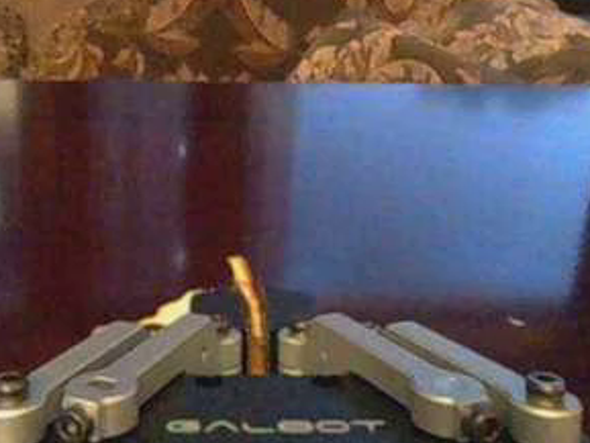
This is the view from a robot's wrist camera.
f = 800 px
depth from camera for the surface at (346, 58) Estimated at 1019 millimetres.
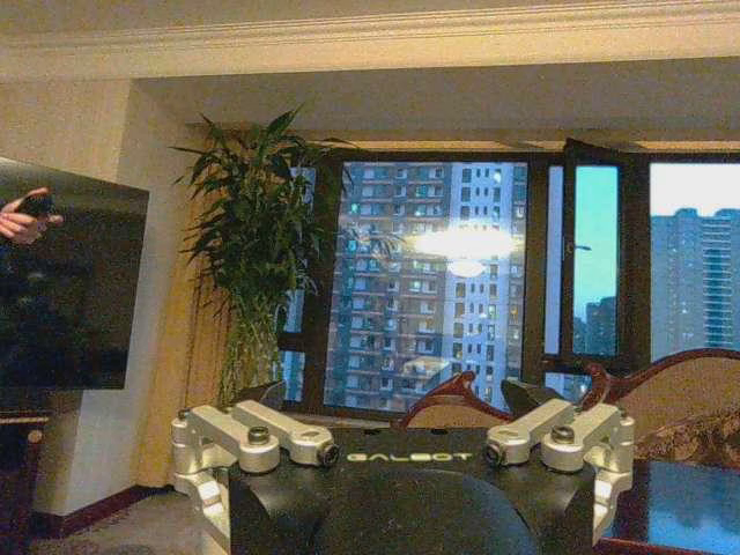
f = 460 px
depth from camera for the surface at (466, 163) Estimated at 2952 millimetres.
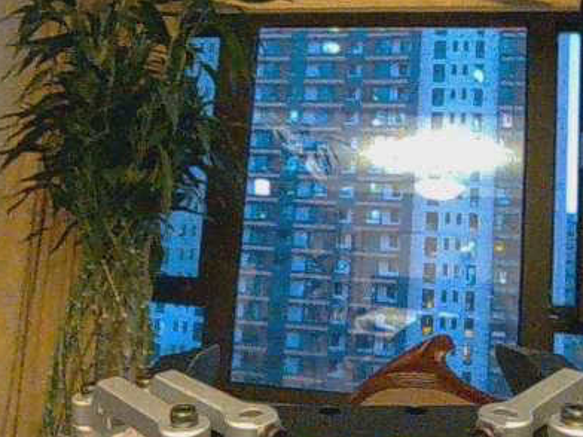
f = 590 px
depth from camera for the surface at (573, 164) Estimated at 2390 millimetres.
